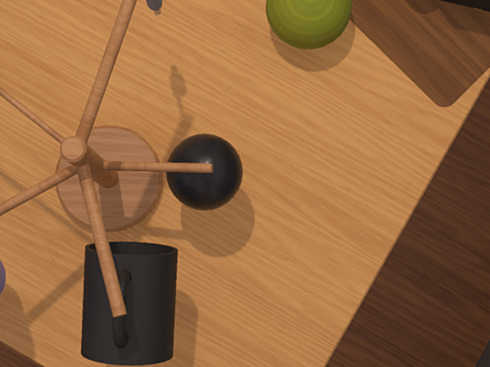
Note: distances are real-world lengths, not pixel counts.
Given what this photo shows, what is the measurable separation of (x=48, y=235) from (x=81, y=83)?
0.147 meters

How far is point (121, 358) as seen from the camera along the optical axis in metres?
0.896

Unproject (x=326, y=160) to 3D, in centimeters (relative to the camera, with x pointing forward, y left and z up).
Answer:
(105.7, -7.7, 2.2)

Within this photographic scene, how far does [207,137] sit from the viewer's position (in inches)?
37.52

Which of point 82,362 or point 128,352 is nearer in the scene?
point 128,352

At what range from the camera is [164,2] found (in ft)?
3.516

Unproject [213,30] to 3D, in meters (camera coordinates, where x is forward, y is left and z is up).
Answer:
(1.069, 0.030, 0.146)

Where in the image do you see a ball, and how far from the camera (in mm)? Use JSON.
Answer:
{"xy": [206, 183], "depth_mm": 936}

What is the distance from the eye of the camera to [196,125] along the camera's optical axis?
1060 mm

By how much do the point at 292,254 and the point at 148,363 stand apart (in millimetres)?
206

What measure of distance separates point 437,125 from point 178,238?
0.875 ft

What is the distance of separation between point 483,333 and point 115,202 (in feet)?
3.287

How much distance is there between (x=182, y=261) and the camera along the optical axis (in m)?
1.048

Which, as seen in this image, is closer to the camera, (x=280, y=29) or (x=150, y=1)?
(x=150, y=1)

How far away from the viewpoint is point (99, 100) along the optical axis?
33.14 inches

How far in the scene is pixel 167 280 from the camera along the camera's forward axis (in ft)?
2.980

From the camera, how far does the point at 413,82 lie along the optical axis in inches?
41.88

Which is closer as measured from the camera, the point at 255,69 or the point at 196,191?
the point at 196,191
